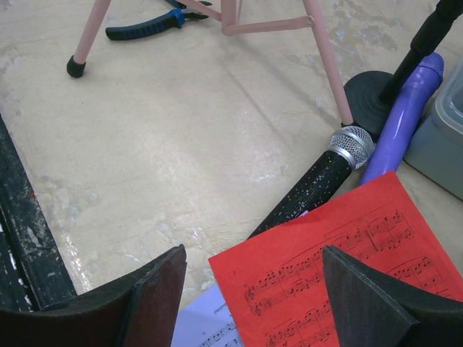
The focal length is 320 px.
Seen from the wrist camera, is moving the black silver-headed mic at pixel 348,153 toward the purple mic at pixel 425,81 a move to the right or to the left? -> Right
Which way in the image, up or down, should the robot move the black silver-headed mic at pixel 348,153 to put it at the purple mic at pixel 425,81? -> Up
